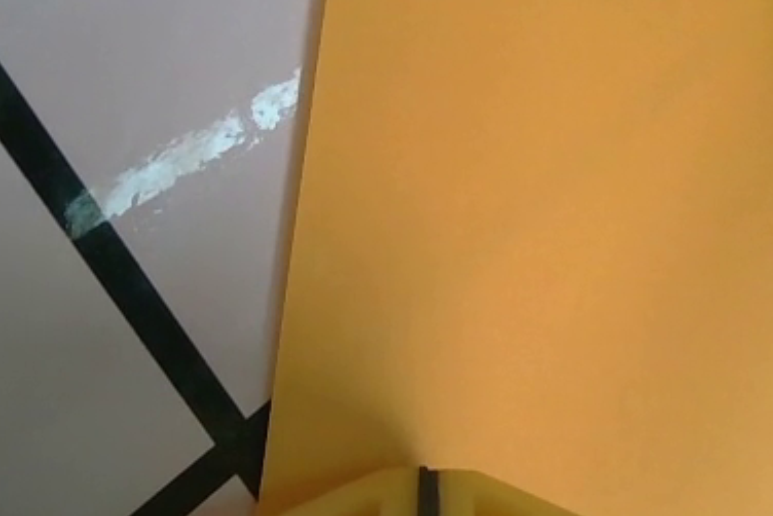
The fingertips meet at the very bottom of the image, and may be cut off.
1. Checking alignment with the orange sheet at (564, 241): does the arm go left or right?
right
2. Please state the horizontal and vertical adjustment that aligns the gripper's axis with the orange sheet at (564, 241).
1.8 centimeters right; 2.1 centimeters up
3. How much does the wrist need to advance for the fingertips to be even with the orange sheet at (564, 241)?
2.8 centimeters
